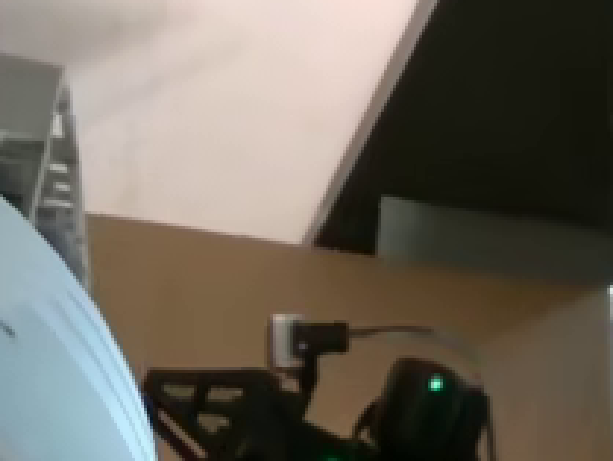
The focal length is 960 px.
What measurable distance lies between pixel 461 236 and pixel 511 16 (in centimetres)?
50.2

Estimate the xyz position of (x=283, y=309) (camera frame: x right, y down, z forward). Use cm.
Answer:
(-3.5, 10.2, 123.7)

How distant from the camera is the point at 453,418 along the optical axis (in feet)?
2.166

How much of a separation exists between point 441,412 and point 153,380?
194mm

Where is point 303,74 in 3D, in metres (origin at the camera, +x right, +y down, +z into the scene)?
(-0.007, -0.140, 0.878)

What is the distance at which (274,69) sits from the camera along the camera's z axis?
2.854 ft

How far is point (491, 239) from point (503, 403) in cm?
22.3

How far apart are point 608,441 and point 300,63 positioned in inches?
27.56

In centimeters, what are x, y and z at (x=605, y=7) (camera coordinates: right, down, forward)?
(24.5, -18.6, 85.7)

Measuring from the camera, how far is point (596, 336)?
1319mm

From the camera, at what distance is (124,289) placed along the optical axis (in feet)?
3.940

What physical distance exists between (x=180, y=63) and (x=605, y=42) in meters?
0.380

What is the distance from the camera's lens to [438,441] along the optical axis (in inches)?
25.69

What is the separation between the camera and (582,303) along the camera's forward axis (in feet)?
4.367

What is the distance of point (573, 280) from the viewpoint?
1.347m

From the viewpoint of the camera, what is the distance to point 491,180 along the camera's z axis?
3.899ft

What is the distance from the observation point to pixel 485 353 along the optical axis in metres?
1.277
